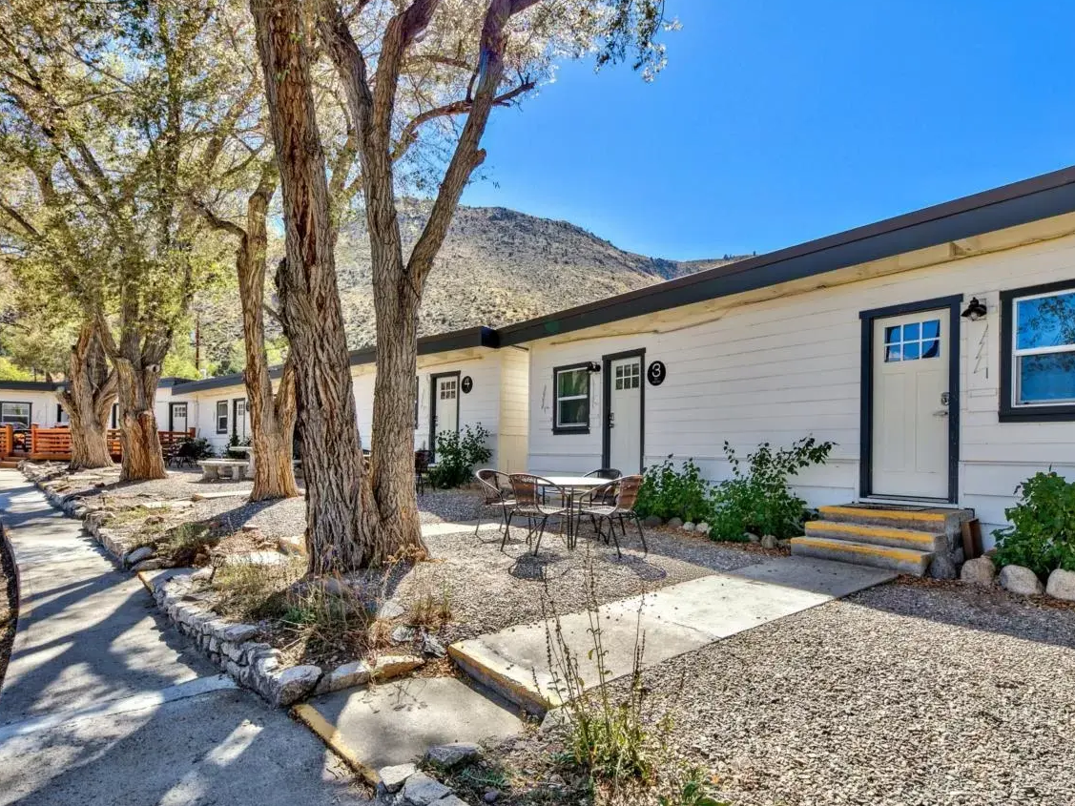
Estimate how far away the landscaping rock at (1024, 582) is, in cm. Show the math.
Opposite edges: (998, 577), (1043, 586)
True size: about 34.5 cm
Size in pixels = sqrt((1043 - 998)^2 + (586 - 577)^2) = 46 px
Focal length: about 610 px
Depth = focal length * true size / size in pixels = 610 * 34.5 / 46 = 457.5 cm
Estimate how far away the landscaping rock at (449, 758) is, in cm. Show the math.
Opposite edges: (425, 760), (481, 751)
True size: about 19.9 cm
Size in pixels = sqrt((481 - 425)^2 + (760 - 751)^2) = 57 px
Depth = focal length * true size / size in pixels = 610 * 19.9 / 57 = 213.0 cm
